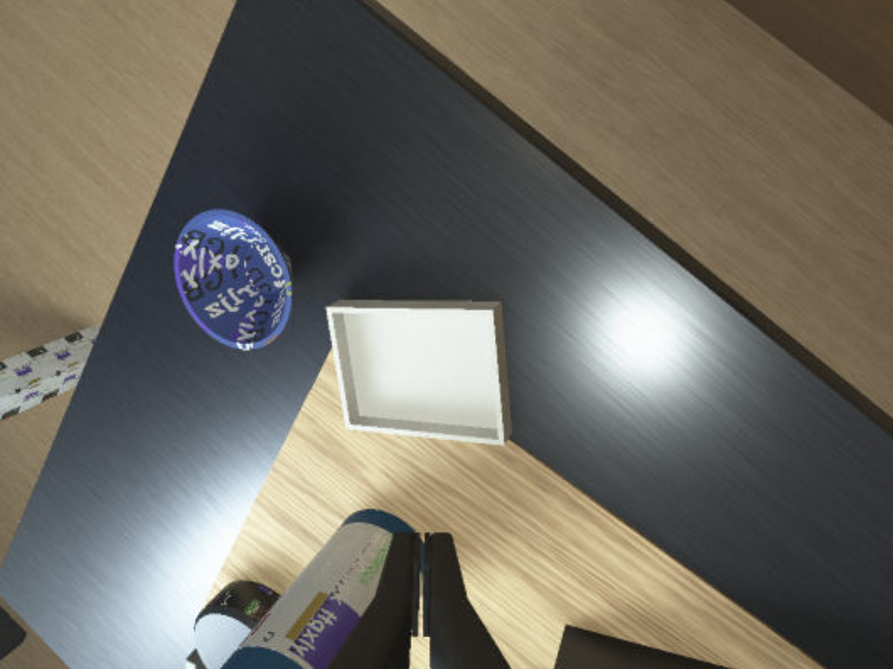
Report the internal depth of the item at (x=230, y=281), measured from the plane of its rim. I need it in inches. 1.2
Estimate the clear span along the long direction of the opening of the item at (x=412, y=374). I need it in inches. 3.7
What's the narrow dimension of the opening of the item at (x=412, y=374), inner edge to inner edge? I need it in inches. 2.8
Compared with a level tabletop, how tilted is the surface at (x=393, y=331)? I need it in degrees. 0
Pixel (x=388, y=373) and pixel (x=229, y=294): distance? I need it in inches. 4.3
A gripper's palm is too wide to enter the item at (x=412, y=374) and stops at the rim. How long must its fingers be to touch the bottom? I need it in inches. 0.5
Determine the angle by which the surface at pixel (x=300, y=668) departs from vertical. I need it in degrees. 1
